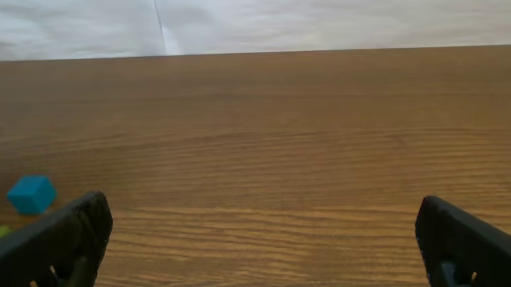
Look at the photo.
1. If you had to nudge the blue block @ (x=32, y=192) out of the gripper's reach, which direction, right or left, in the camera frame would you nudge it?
left
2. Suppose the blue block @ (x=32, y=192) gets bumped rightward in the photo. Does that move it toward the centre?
yes
